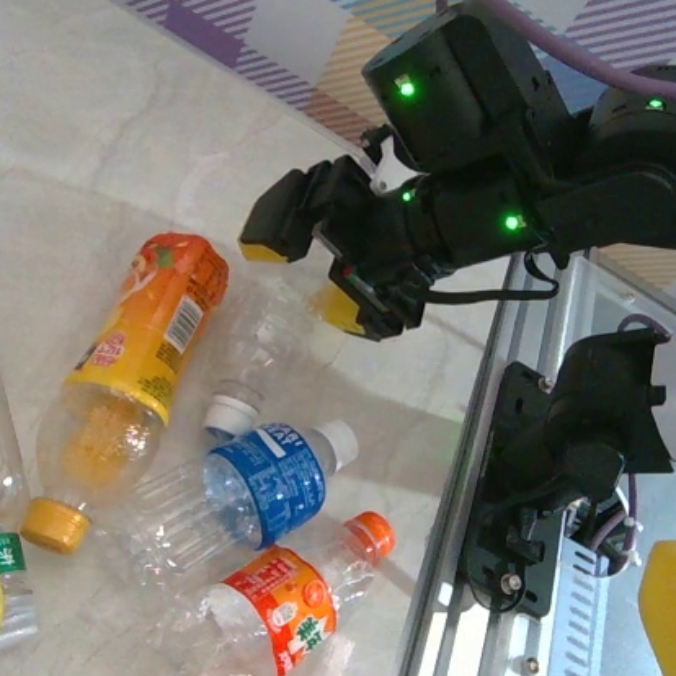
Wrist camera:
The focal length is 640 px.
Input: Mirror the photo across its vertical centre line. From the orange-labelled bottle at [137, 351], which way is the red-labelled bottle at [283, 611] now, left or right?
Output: left
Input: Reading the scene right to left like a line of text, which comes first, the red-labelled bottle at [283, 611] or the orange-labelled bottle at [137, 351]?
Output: the red-labelled bottle
